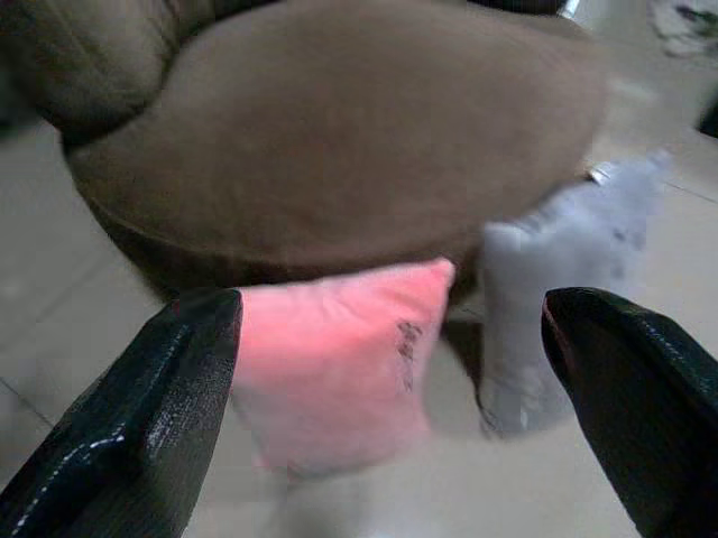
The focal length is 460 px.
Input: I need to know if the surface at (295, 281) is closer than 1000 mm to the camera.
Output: yes
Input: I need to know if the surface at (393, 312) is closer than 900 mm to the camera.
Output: yes
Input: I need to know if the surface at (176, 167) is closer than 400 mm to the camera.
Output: no
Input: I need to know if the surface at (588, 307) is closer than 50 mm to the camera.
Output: no
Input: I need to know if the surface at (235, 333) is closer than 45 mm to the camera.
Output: no
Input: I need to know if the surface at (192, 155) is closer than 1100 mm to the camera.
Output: yes
